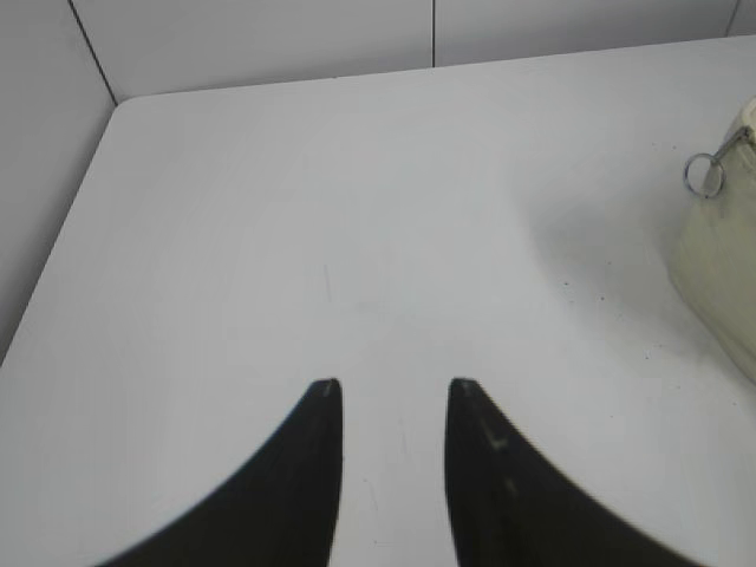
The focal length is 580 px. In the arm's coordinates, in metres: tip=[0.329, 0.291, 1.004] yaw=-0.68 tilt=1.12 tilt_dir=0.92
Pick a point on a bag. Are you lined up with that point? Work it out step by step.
Bag: at (712, 268)
Going straight down, the gripper lands: below the picture
Offset right in the picture ≈ 0.209 m
Offset up in the picture ≈ 0.213 m
Picture right, in the arm's axes = (cos(yaw), sin(yaw)) = (cos(-0.68), sin(-0.68)) = (0.778, -0.629)
Picture up, in the arm's axes = (-sin(yaw), cos(yaw)) = (0.629, 0.778)
Move = offset right × picture right + offset up × picture up = 0.209 × (0.778, -0.629) + 0.213 × (0.629, 0.778) = (0.297, 0.034) m
Goal = tip + move = (0.329, 0.291) + (0.297, 0.034) = (0.626, 0.325) m
Length of the move = √(0.297² + 0.034²) = 0.299 m
Lined up (within 0.02 m)? 0.299 ≥ 0.02, so no
